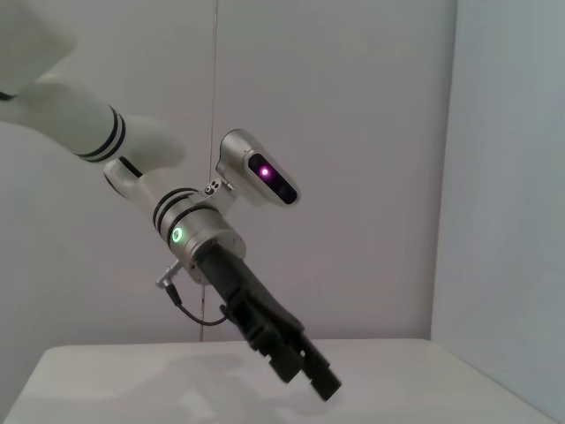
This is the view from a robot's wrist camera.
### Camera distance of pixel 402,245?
839 mm

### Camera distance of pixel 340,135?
805 mm

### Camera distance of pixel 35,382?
618 mm

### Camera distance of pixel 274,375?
675 mm

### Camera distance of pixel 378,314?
844 mm

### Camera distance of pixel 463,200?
760 mm

